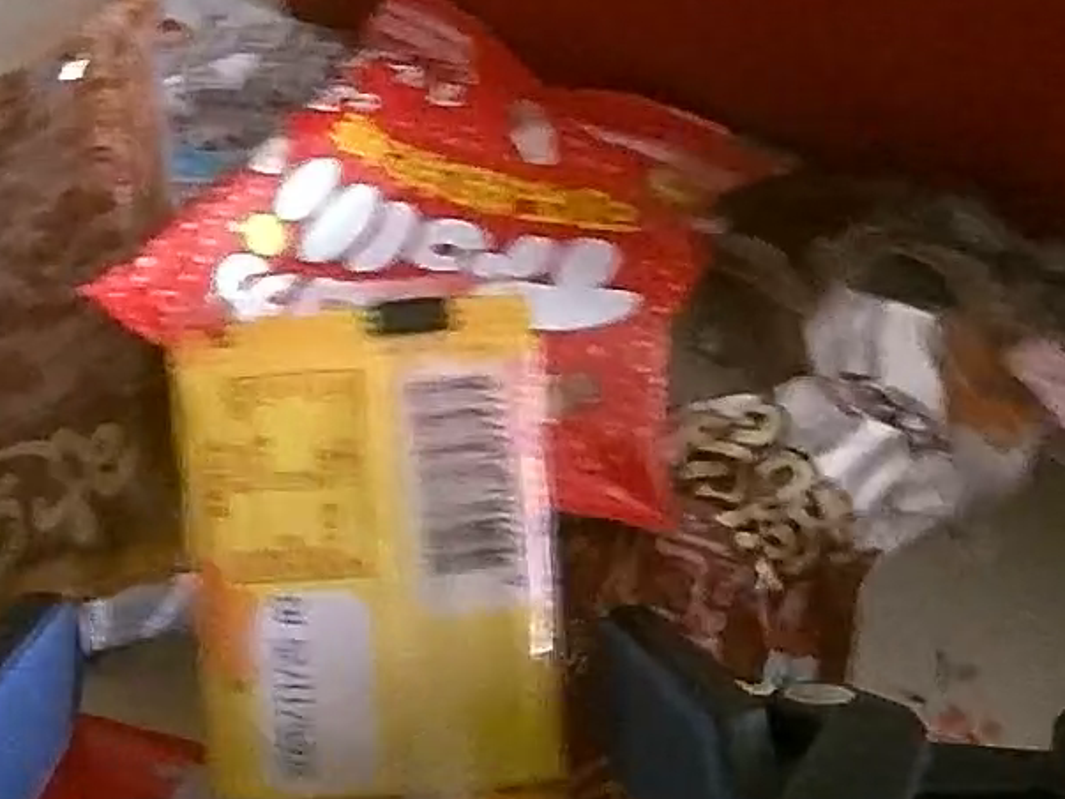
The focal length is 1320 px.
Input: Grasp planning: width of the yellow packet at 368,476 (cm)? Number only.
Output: 4.1
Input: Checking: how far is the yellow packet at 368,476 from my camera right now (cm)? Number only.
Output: 15.5
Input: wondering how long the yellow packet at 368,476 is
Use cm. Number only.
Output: 5.8
